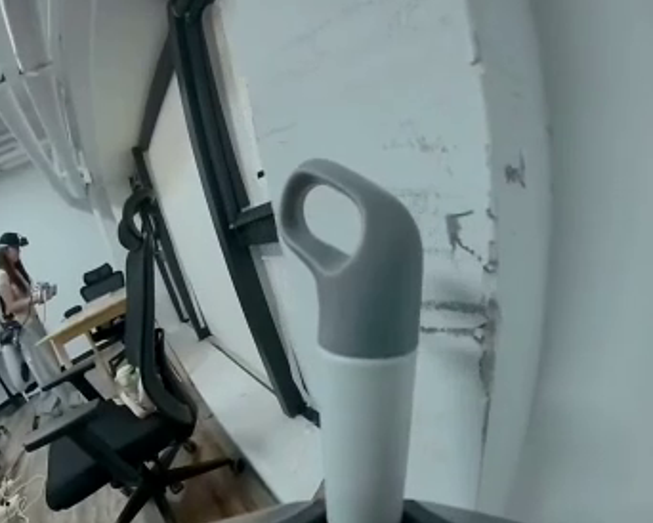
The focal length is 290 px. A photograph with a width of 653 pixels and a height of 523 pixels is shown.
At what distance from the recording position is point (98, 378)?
2.399 meters

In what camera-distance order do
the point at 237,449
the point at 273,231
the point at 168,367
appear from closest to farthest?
the point at 273,231 → the point at 168,367 → the point at 237,449

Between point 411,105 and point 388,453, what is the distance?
89 millimetres

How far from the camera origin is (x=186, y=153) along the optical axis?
55.02 inches

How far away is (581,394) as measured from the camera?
7.9cm

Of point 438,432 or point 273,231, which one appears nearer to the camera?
point 438,432

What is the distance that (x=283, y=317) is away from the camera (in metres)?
1.072

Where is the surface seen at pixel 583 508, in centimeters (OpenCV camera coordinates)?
(12.8, 11.2, 7.3)

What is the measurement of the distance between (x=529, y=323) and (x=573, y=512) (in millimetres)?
119

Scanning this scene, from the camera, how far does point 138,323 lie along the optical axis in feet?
2.747

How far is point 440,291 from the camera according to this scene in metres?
0.081

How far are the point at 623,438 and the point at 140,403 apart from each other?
1187 millimetres

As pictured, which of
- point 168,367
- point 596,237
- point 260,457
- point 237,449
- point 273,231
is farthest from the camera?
point 237,449

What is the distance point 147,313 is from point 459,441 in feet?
2.998

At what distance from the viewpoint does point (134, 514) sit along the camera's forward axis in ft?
2.438

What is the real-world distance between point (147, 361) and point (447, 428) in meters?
0.939

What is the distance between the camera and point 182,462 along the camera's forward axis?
1094mm

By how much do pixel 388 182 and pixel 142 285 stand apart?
918mm

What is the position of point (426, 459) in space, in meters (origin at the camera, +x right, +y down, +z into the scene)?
(0.044, 0.085, 0.101)

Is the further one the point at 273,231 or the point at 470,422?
the point at 273,231

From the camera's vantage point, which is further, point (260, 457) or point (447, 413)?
point (260, 457)

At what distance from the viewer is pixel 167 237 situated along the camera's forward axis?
2395 millimetres

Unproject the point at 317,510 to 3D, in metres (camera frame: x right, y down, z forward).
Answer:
(-0.005, 0.080, 0.072)
